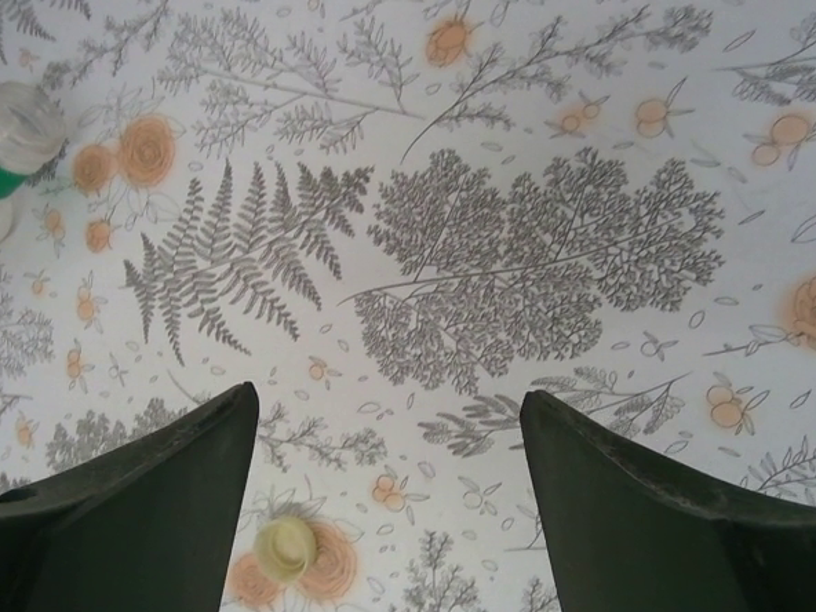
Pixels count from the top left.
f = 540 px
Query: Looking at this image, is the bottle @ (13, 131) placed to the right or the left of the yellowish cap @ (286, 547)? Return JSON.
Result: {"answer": "left"}
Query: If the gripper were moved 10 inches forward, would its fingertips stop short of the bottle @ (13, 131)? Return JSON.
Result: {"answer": false}
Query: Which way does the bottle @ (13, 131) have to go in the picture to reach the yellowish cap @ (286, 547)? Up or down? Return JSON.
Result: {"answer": "down"}
